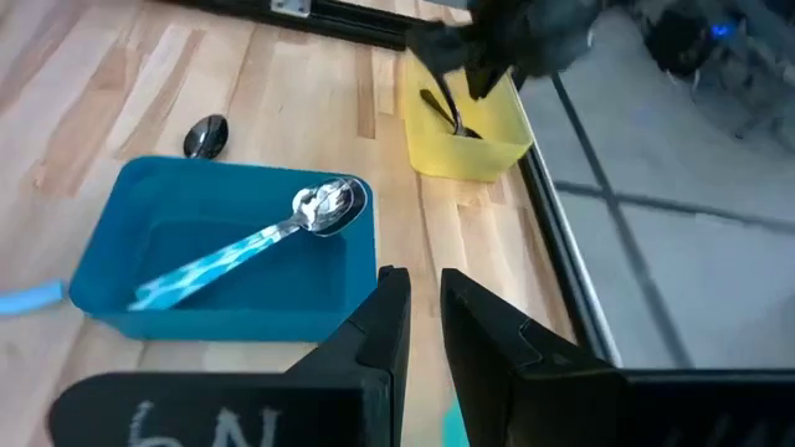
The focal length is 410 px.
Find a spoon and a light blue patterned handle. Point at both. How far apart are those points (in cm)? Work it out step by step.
Spoon: at (329, 203), depth ≈ 31.7 cm
Light blue patterned handle: at (158, 296), depth ≈ 28.3 cm
Gap across the image ≈ 13.4 cm
Depth gap = 31.7 - 28.3 = 3.4 cm
Total distance = sqrt(gap across the image^2 + depth gap^2) = sqrt(13.4^2 + 3.4^2) = 13.8 cm
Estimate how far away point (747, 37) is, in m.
2.866
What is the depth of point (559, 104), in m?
2.310
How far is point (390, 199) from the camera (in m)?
0.423
